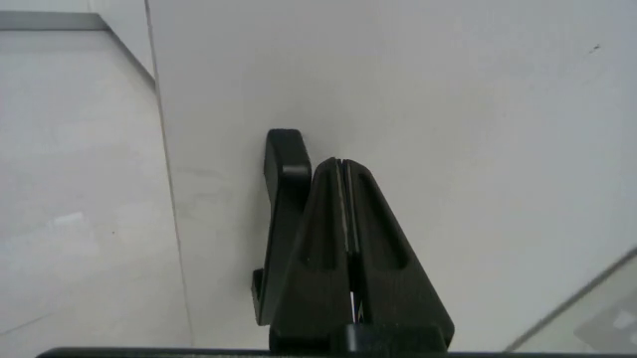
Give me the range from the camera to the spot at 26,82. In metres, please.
In this image, the depth of the spot at 26,82 is roughly 1.35 meters.
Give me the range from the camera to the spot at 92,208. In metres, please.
In this image, the depth of the spot at 92,208 is roughly 0.91 meters.
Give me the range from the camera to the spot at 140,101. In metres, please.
In this image, the depth of the spot at 140,101 is roughly 1.43 meters.
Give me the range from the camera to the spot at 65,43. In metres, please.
In this image, the depth of the spot at 65,43 is roughly 1.65 meters.
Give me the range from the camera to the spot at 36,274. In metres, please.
In this image, the depth of the spot at 36,274 is roughly 0.72 meters.
